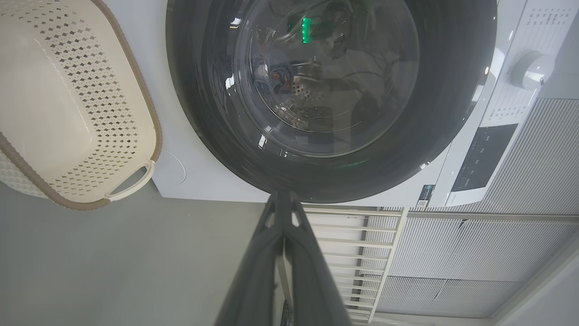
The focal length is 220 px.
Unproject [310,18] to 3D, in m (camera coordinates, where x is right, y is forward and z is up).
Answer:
(0.031, 0.329, 0.213)

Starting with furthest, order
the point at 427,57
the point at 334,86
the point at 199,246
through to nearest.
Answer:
the point at 199,246, the point at 334,86, the point at 427,57

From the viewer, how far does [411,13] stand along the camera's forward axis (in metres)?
0.289

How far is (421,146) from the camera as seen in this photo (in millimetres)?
353

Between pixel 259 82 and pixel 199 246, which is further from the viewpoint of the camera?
pixel 199 246

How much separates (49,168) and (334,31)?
0.511m

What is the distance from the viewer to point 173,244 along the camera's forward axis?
63.9 cm

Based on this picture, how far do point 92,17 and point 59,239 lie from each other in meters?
0.357

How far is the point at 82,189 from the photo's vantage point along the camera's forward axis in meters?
0.331

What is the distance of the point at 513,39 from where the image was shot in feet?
0.910

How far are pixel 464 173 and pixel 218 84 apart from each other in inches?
18.79

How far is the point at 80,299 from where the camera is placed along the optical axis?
371 mm

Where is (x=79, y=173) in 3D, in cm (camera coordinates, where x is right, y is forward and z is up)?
(-36.5, 36.4, -2.6)

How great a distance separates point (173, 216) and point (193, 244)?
0.159 metres

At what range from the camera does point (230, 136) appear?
1.245ft

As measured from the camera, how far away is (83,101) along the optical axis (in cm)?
37.7

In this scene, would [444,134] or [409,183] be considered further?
[409,183]

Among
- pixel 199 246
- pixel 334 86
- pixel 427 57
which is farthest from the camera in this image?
pixel 199 246

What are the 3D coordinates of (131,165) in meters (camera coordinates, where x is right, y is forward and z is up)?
(-0.287, 0.388, -0.013)

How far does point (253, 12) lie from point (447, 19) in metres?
0.262

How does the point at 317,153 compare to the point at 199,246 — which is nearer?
the point at 317,153

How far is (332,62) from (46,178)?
19.76 inches

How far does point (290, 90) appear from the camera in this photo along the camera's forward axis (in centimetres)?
39.8
